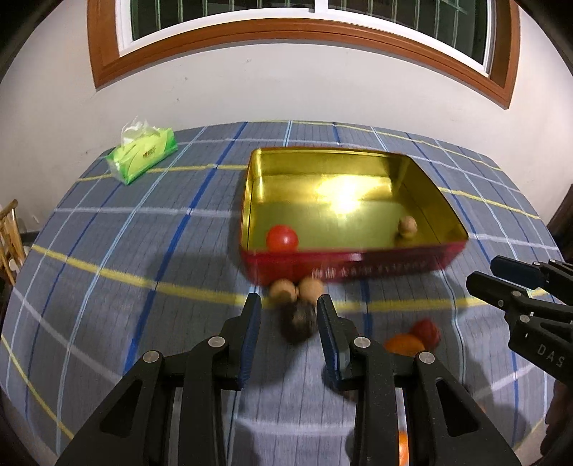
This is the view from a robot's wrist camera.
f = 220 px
Operator: How far does the spot at [425, 141] lie from the point of view of this shot?
Robot: roughly 46.6cm
Operator: How far does the spot at [454, 338] lie from the point of view of this shot?
Robot: roughly 15.8cm
Operator: How far does the spot at [241, 93] lie from the point of view of this shot?
Robot: roughly 51.7cm
Operator: How far does the spot at [227, 288] lie from the point of view of this shot?
Robot: roughly 19.9cm
Operator: How far does the spot at [389, 81] lie from the point of view of this shot?
Robot: roughly 46.7cm
Operator: How far does the spot at [403, 315] lie from the point of view of this shot?
Robot: roughly 17.9cm
Operator: Give the depth of the spot at [216, 114] relative to the camera.
Robot: roughly 56.0cm
